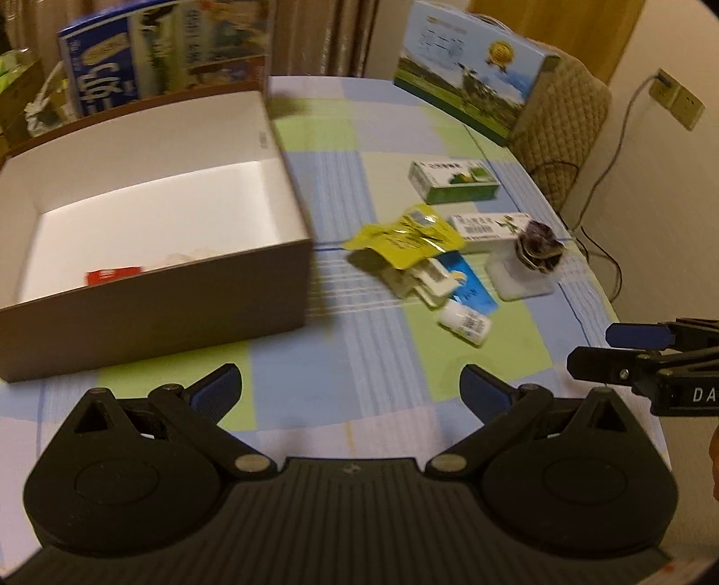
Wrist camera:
depth to the spot at pixel (271, 291) = 0.229 metres
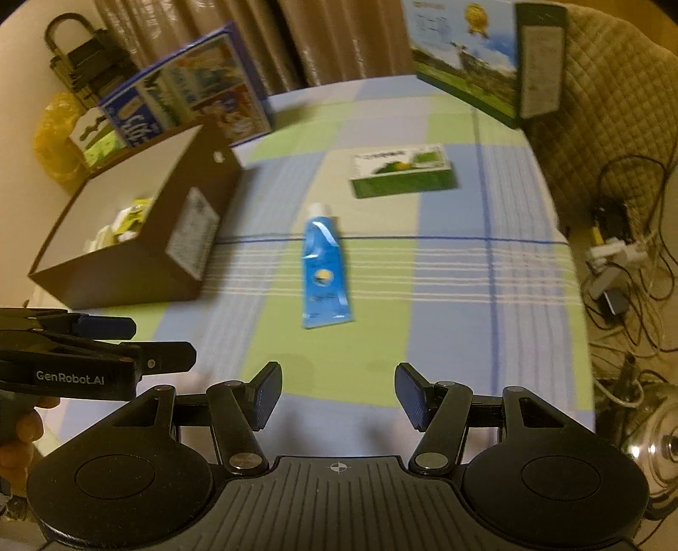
depth to the spot at pixel (118, 74) = 1.290 metres
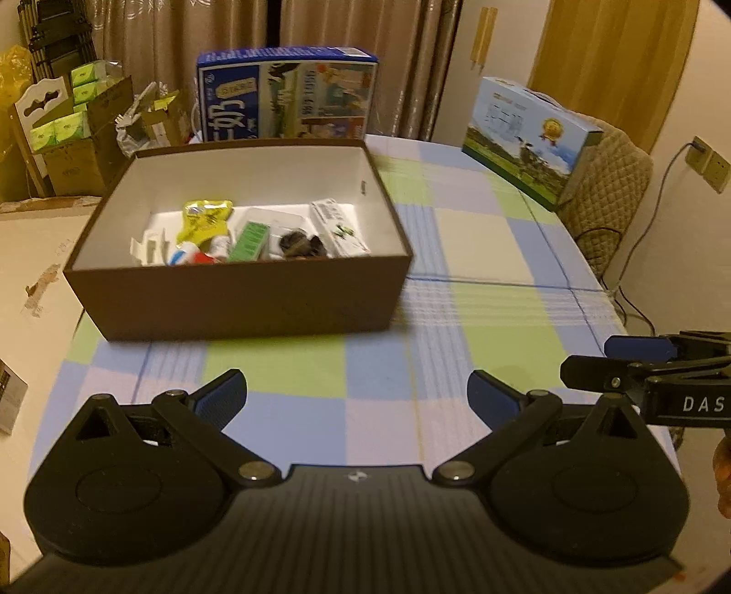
depth to the spot at pixel (462, 245) = 0.520 metres
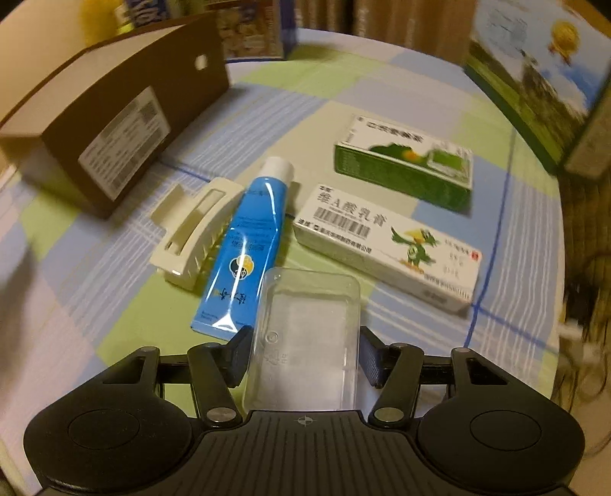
depth to the spot at pixel (402, 177) = 0.214 metres
